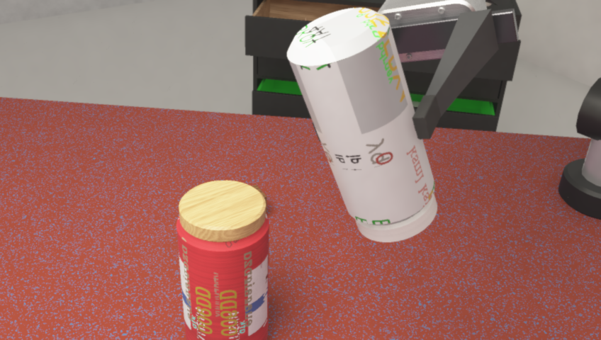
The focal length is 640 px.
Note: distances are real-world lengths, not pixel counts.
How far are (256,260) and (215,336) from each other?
0.082 metres

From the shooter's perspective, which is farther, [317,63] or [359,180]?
[359,180]

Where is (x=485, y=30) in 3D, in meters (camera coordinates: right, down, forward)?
(0.126, -0.096, 0.435)

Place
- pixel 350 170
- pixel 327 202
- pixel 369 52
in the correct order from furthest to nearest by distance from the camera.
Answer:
1. pixel 327 202
2. pixel 350 170
3. pixel 369 52

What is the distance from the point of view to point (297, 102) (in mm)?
1776

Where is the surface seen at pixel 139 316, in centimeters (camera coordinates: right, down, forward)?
(-15.5, 14.0, 60.9)

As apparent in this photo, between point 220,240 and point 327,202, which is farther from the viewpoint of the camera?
point 327,202

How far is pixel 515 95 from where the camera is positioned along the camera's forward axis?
2680 millimetres

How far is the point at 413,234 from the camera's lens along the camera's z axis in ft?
1.341

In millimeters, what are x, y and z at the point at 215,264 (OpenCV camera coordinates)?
(-66, 74, 497)

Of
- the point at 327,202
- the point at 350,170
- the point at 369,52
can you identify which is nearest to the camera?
the point at 369,52

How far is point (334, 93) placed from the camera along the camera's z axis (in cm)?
34.9

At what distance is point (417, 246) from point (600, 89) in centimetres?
28.3

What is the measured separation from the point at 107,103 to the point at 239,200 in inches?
83.28

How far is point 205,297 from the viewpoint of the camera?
0.518 m

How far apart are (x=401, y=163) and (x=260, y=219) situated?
0.524ft

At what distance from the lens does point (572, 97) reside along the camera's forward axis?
2688mm

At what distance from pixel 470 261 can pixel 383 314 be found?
135mm

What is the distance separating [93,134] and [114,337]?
0.404 meters

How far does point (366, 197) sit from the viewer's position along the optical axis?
0.391m

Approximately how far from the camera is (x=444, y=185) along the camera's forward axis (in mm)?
827

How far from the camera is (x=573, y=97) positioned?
268.8 centimetres

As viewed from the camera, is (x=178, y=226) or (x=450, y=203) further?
(x=450, y=203)
